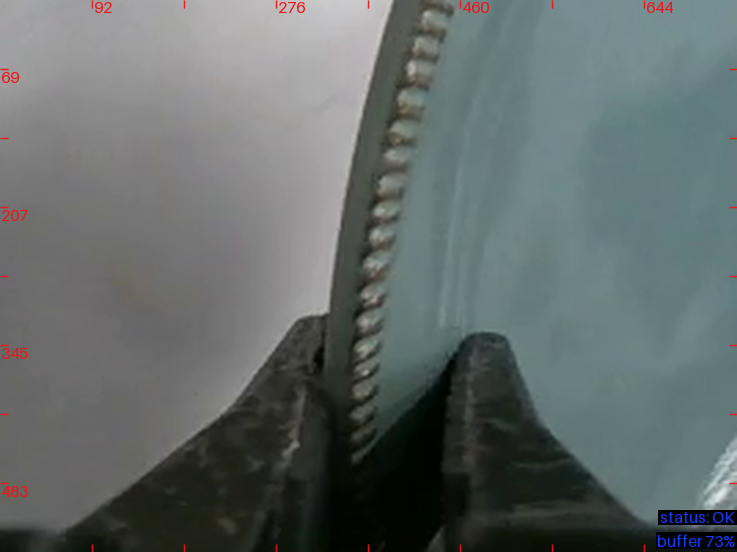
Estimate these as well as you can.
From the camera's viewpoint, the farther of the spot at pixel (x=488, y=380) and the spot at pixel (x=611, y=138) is the spot at pixel (x=611, y=138).
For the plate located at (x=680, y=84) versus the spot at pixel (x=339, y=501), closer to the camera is the spot at pixel (x=339, y=501).
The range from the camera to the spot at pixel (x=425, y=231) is 118 millimeters.
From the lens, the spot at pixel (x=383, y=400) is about 120 millimeters away.
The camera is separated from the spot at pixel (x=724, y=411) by 240 millimeters.
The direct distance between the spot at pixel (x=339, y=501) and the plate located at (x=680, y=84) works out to 101 millimeters.
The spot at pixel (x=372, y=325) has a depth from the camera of 113 millimeters.
